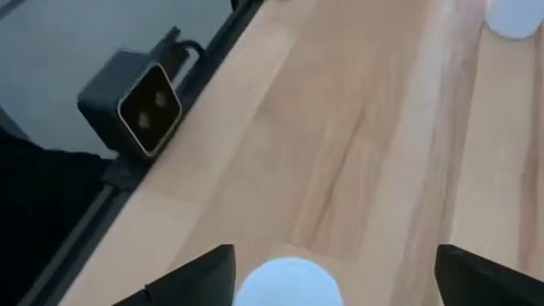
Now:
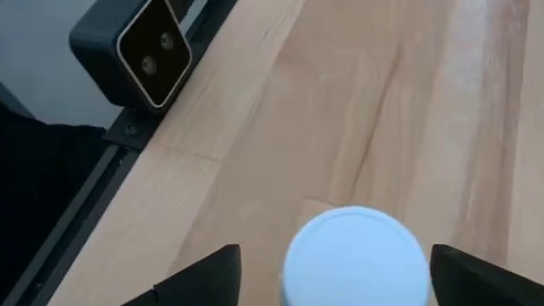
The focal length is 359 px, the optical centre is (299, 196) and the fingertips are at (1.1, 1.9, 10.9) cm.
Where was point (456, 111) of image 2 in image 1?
[408, 165]
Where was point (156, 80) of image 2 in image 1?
[149, 132]
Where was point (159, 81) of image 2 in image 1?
[151, 133]
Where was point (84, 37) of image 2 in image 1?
[92, 99]
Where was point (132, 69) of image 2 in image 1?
[130, 125]
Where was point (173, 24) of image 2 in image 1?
[167, 86]
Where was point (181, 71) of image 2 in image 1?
[171, 123]
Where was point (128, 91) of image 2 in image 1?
[125, 142]
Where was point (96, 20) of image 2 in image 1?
[102, 85]
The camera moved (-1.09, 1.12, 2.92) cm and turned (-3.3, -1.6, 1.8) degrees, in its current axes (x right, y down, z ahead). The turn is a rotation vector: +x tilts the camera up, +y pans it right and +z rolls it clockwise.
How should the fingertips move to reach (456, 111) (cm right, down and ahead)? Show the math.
Match in image 1: (408, 165)
Lens distortion: small
With the camera's turn undone = (408, 165) rotated by (3.3, 1.6, -1.8) degrees = (418, 140)
Shift in x = 418 − 456 = -38 px
Pixels from centre = 418 − 299 = 119 px
Depth = (focal length × move right − pixels from centre × move ahead) / shift = (359 × (-1.09) − 119 × 2.92) / (-38) = (-391.31 − 347.48) / (-38) = -738.79 / (-38) = 19.4 cm
Right of the camera ≈ 8.6 cm
Down from the camera ≈ -4.7 cm
From the fingertips = (right, down, depth) − fingertips = (8.6, -4.7, 19.4) − (1.1, 1.9, 10.9) = (7.5, -6.6, 8.5) cm
Between the fingers? no
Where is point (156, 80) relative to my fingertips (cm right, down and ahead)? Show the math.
Match in image 1: (149, 132)
Lens distortion: small
With the camera's turn undone = (149, 132) rotated by (3.3, 1.6, -1.8) degrees = (157, 116)
Shift in y = 116 − 80 = 36 px
Pixels from centre = 116 − 196 = -80 px
Depth = (focal length × move down − pixels from centre × move ahead) / shift = (359 × 1.12 − (-80) × 2.92) / 36 = (402.08 − (-233.6)) / 36 = 635.68 / 36 = 17.7 cm
Right of the camera = (x − centre x) × depth / focal length = (156 − 299) × 17.7 / 359 = -7.1 cm
Down from the camera = (y − centre y) × depth / focal length = (80 − 196) × 17.7 / 359 = -5.7 cm
From the fingertips = (right, down, depth) − fingertips = (-7.1, -5.7, 17.7) − (1.1, 1.9, 10.9) = (-8.2, -7.6, 6.8) cm
Between the fingers? no
